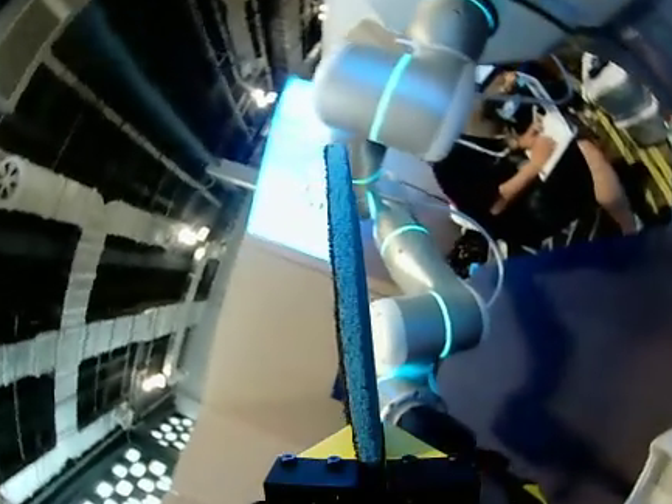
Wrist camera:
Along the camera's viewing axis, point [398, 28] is 0.48m out.
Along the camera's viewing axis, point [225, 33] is 4.48m out.
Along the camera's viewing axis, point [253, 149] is 6.72m out.
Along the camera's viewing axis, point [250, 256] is 2.36m out.
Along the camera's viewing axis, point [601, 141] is 1.48m out.
